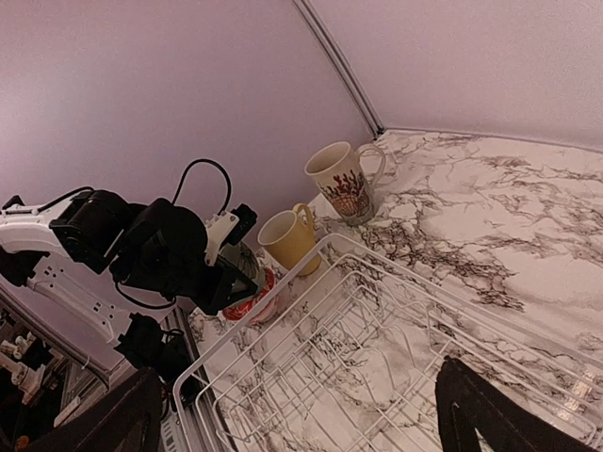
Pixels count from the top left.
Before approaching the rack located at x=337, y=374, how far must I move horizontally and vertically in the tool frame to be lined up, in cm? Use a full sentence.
Aligning the claw with the rack located at x=337, y=374 in the gripper frame takes 5.7 cm right and 26.3 cm down.

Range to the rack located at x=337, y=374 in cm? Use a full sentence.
The distance between the lens and the rack located at x=337, y=374 is 39.4 cm.

